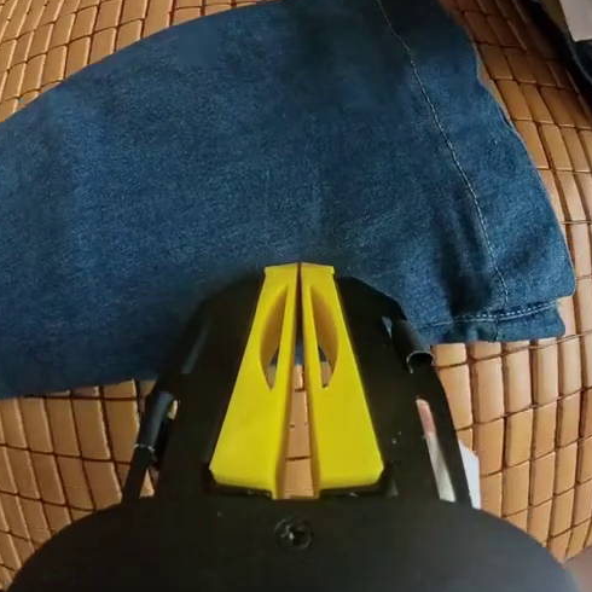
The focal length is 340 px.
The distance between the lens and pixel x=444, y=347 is 0.200m.
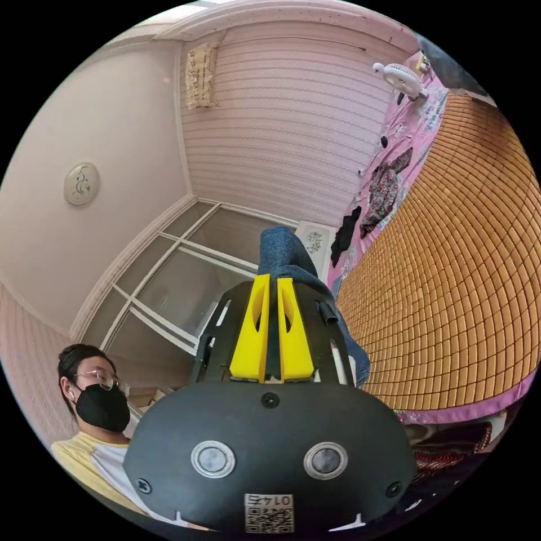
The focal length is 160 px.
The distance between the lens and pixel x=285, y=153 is 1.685m.
